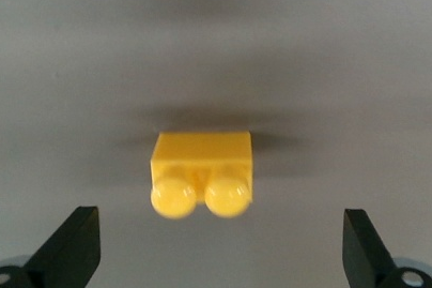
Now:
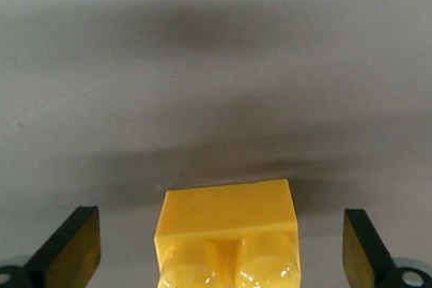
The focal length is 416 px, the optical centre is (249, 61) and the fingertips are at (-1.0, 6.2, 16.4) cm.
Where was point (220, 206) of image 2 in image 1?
[198, 145]
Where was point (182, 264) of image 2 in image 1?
[168, 181]
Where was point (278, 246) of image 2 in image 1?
[237, 174]
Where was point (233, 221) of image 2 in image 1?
[207, 155]
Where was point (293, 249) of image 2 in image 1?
[247, 177]
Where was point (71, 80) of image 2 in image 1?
[94, 43]
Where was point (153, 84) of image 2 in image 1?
[157, 49]
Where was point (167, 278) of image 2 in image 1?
[158, 189]
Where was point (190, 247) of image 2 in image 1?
[175, 170]
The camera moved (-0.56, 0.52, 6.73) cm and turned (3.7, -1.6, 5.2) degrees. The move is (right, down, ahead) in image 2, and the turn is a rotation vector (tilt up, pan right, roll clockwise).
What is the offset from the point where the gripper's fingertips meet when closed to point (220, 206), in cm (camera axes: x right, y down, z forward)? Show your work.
Same point in image 1: (198, 145)
Lens distortion: small
Corrected for the turn = (198, 145) rotated by (-3.7, 1.6, -5.2) degrees = (218, 177)
Shift in y = 177 − 206 = -29 px
Pixels from centre = 177 − 61 = 116 px
Depth = (focal length × move down − pixels from centre × move ahead) / shift = (416 × 0.52 − 116 × 6.73) / (-29) = (216.32 − 780.68) / (-29) = -564.36 / (-29) = 19.5 cm
Right of the camera = (x − centre x) × depth / focal length = (220 − 249) × 19.5 / 416 = -1.4 cm
Down from the camera = (y − centre y) × depth / focal length = (206 − 61) × 19.5 / 416 = 6.8 cm
From the fingertips = (right, down, depth) − fingertips = (-1.4, 6.8, 19.5) − (-1.0, 6.2, 16.4) = (-0.4, 0.6, 3.1) cm
Between the fingers? no
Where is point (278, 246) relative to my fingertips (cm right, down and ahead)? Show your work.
Same point in image 1: (237, 174)
Lens distortion: small
Corrected for the turn = (237, 174) rotated by (-3.7, 1.6, -5.2) degrees = (260, 203)
Shift in y = 203 − 246 = -43 px
Pixels from centre = 203 − 61 = 142 px
Depth = (focal length × move down − pixels from centre × move ahead) / shift = (416 × 0.52 − 142 × 6.73) / (-43) = (216.32 − 955.66) / (-43) = -739.34 / (-43) = 17.2 cm
Right of the camera = (x − centre x) × depth / focal length = (278 − 249) × 17.2 / 416 = 1.2 cm
Down from the camera = (y − centre y) × depth / focal length = (246 − 61) × 17.2 / 416 = 7.6 cm
From the fingertips = (right, down, depth) − fingertips = (1.2, 7.6, 17.2) − (-1.0, 6.2, 16.4) = (2.2, 1.4, 0.8) cm
Between the fingers? maybe
